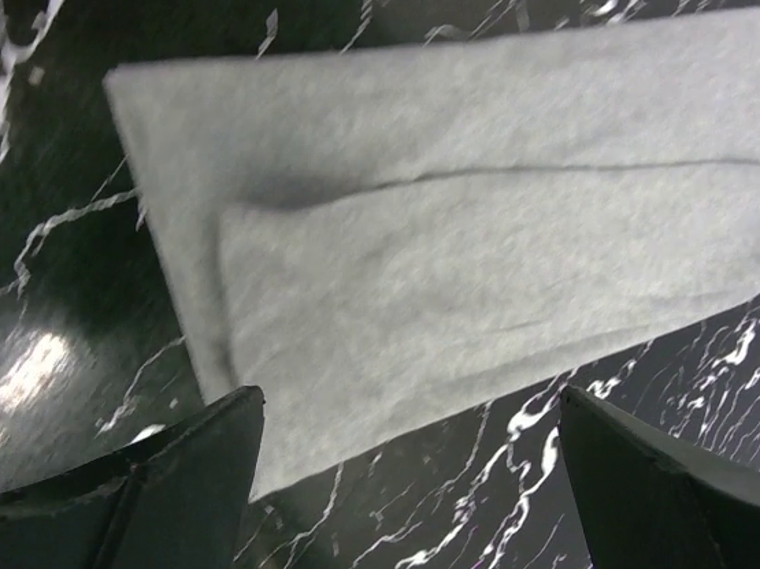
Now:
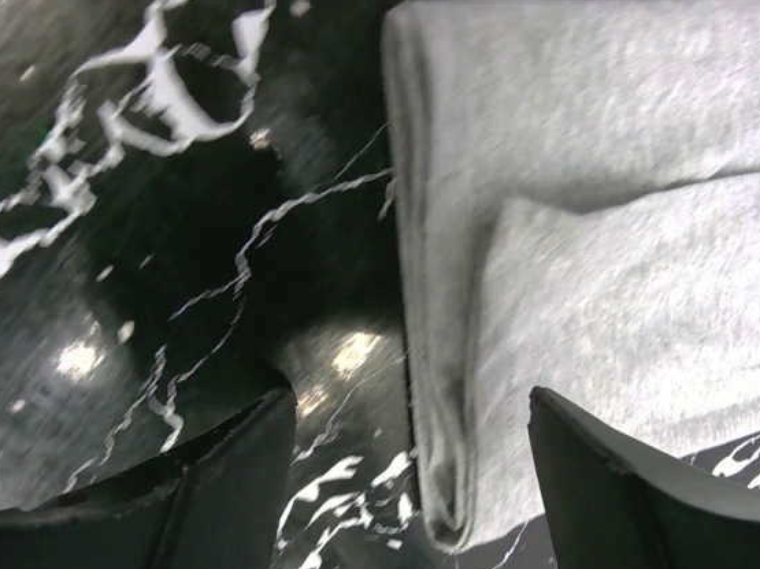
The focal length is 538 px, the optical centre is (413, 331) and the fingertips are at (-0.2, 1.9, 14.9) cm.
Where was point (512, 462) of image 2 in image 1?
[282, 414]
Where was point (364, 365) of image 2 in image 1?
[148, 347]
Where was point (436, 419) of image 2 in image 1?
[217, 385]
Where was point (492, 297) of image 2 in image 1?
[231, 280]
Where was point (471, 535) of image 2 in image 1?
[259, 480]
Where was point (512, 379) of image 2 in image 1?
[273, 346]
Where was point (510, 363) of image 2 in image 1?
[267, 333]
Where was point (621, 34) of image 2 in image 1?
[297, 82]
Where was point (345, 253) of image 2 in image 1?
[113, 256]
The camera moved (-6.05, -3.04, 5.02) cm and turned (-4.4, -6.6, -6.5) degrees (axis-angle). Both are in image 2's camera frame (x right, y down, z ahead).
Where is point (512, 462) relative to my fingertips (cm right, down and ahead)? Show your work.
Match in image 1: (282, 414)
Lens distortion: small
Corrected for the turn = (282, 414) rotated by (4.4, 6.6, 6.5) degrees = (341, 359)
Disparity in x = 341 − 512 = -171 px
Pixels from centre = 341 − 413 = -72 px
Depth = (focal length × move right − pixels from centre × move ahead) ÷ disparity = (538 × (-6.05) − (-72) × 5.02) ÷ (-171) = (-3254.9 − (-361.44)) ÷ (-171) = -2893.46 ÷ (-171) = 16.9 cm
Right of the camera = (x − centre x) × depth ÷ focal length = (512 − 413) × 16.9 ÷ 538 = 3.1 cm
Down from the camera = (y − centre y) × depth ÷ focal length = (462 − 331) × 16.9 ÷ 538 = 4.1 cm
Offset = (right, down, depth) − fingertips = (3.1, 4.1, 16.9) − (-0.2, 1.9, 14.9) = (3.3, 2.2, 2.0) cm
Would the fingertips close on that exact spot? no
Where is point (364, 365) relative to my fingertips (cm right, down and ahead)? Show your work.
Match in image 1: (148, 347)
Lens distortion: small
Corrected for the turn = (148, 347) rotated by (4.4, 6.6, 6.5) degrees = (223, 281)
Disparity in x = 223 − 364 = -141 px
Pixels from centre = 223 − 413 = -190 px
Depth = (focal length × move right − pixels from centre × move ahead) ÷ disparity = (538 × (-6.05) − (-190) × 5.02) ÷ (-141) = (-3254.9 − (-953.8)) ÷ (-141) = -2301.1 ÷ (-141) = 16.3 cm
Right of the camera = (x − centre x) × depth ÷ focal length = (364 − 413) × 16.3 ÷ 538 = -1.5 cm
Down from the camera = (y − centre y) × depth ÷ focal length = (365 − 331) × 16.3 ÷ 538 = 1.0 cm
Offset = (right, down, depth) − fingertips = (-1.5, 1.0, 16.3) − (-0.2, 1.9, 14.9) = (-1.3, -0.9, 1.4) cm
Would the fingertips close on that exact spot? no
